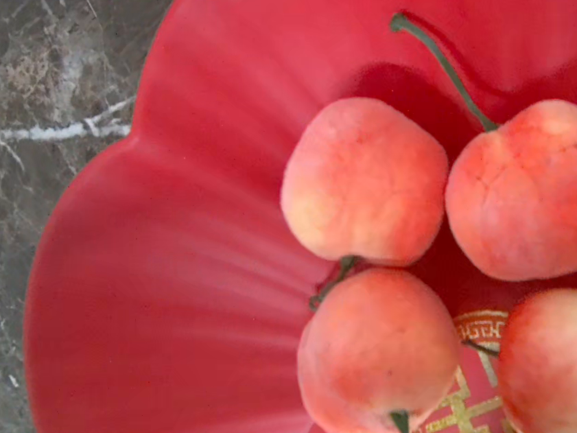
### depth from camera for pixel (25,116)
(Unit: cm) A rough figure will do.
27 centimetres

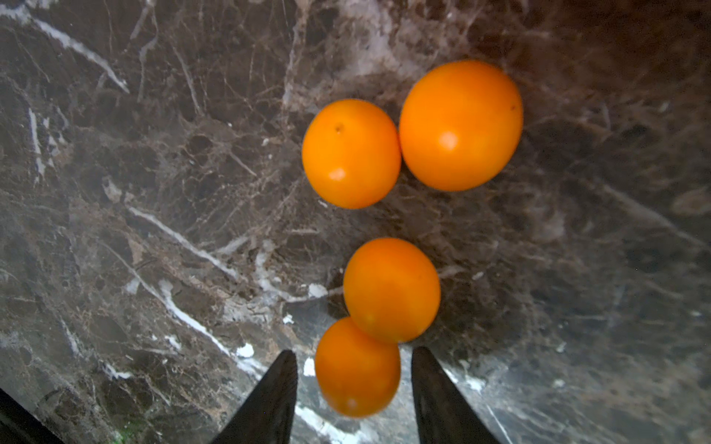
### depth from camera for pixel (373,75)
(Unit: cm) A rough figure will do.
9 centimetres

